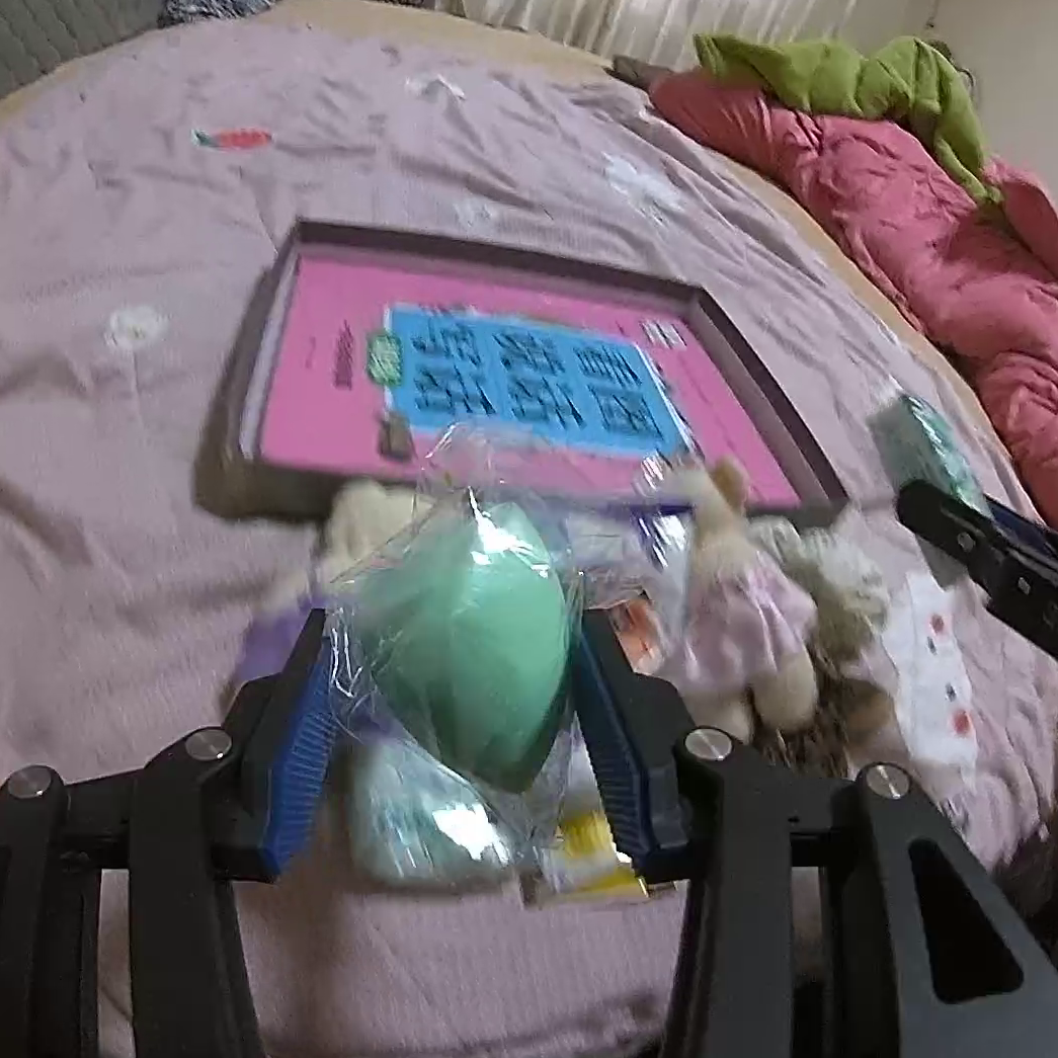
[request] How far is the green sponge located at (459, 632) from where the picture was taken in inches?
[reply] 4 inches
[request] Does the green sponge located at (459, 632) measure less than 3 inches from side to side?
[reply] Yes
